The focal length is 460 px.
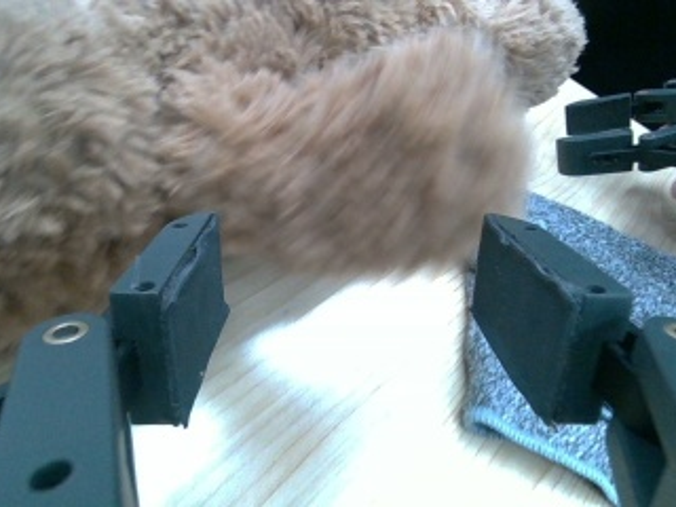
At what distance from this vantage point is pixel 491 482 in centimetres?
17.6

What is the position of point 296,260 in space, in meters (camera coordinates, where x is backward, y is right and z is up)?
(-0.143, -0.013, -0.002)

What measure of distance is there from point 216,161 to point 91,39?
0.045m

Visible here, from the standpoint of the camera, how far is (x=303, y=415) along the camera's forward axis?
0.170 meters

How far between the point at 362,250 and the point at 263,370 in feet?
0.223

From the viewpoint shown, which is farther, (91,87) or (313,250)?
(313,250)

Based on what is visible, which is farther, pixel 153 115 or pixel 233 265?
pixel 233 265

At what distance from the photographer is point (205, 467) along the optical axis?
0.149 m

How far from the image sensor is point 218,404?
0.163m

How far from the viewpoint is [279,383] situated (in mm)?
175

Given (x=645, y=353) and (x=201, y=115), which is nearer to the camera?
(x=645, y=353)

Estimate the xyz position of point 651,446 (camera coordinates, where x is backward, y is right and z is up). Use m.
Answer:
(-0.068, 0.046, -0.028)

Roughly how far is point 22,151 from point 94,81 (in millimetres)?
26

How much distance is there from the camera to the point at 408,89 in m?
0.119

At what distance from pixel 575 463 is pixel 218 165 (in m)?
0.173

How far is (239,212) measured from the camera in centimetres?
13.6

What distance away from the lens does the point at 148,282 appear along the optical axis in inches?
3.00
